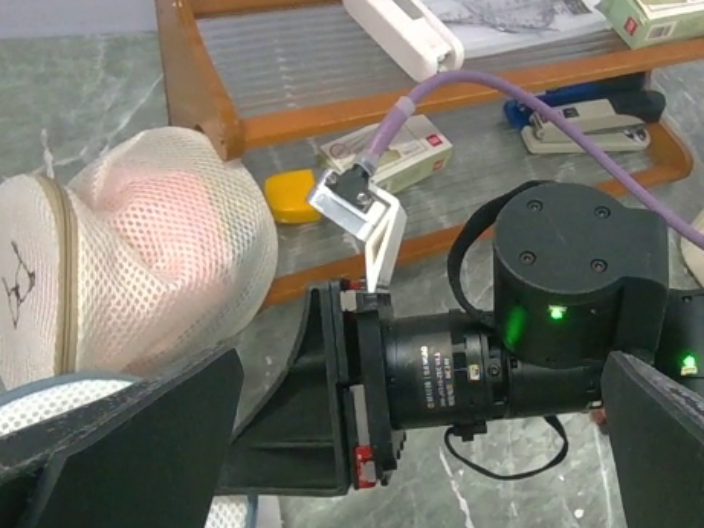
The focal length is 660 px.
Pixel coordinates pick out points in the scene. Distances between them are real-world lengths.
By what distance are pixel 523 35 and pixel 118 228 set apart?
0.346 metres

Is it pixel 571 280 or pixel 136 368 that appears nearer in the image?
pixel 571 280

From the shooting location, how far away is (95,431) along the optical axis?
98mm

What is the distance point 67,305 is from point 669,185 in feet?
1.972

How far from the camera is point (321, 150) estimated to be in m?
0.575

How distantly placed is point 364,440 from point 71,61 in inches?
20.41

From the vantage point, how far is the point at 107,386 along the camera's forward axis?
0.349 m

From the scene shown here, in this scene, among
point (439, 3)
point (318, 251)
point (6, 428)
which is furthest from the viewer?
point (318, 251)

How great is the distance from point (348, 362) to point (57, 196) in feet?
0.659

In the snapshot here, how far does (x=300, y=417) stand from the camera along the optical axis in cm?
31.0

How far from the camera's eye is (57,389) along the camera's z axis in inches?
13.65

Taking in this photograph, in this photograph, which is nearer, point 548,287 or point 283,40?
point 548,287

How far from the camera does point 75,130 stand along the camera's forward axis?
61.4 cm

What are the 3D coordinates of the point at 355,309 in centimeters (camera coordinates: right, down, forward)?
(0.3, 2.0, 30.0)

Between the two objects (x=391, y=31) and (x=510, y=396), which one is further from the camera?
(x=391, y=31)

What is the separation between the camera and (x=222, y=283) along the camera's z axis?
1.382 feet

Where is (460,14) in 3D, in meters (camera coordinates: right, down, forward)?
(0.089, -0.202, 0.532)

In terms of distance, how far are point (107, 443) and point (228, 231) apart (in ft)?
1.121

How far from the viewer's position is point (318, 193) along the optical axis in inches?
13.00

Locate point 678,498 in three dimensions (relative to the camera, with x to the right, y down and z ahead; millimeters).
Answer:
(50, 36, 93)

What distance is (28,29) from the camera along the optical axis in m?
0.668

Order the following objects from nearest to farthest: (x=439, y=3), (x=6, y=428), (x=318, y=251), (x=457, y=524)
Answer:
(x=6, y=428), (x=457, y=524), (x=439, y=3), (x=318, y=251)

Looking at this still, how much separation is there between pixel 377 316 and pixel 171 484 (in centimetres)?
18.5
